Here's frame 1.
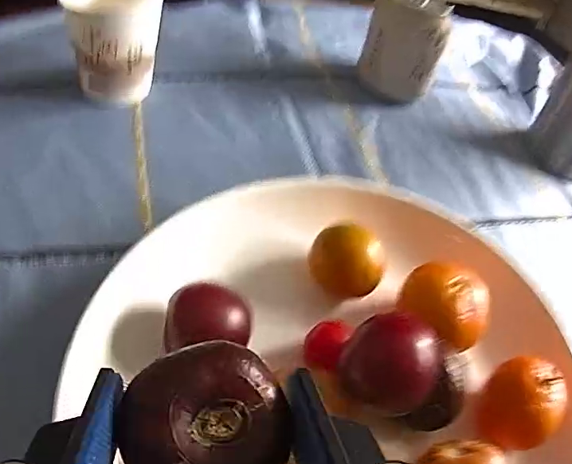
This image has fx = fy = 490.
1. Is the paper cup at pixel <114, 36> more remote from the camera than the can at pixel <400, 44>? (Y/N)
N.
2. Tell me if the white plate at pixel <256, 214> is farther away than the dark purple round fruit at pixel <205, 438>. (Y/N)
Y.
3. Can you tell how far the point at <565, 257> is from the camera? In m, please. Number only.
0.326
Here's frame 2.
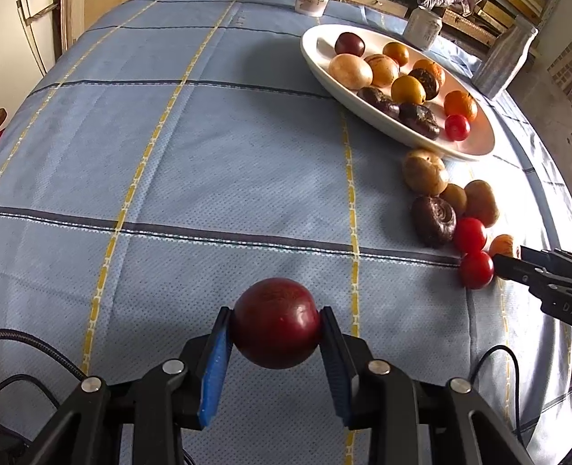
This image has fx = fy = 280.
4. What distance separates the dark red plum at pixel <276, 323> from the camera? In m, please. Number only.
0.100
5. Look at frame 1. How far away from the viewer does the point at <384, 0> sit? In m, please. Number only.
0.346
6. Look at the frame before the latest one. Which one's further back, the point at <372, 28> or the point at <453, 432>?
point at <372, 28>
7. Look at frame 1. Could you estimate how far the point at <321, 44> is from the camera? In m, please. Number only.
0.430
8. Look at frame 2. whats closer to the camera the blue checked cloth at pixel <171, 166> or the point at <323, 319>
point at <323, 319>
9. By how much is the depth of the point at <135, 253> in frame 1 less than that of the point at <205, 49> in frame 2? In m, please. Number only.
0.065
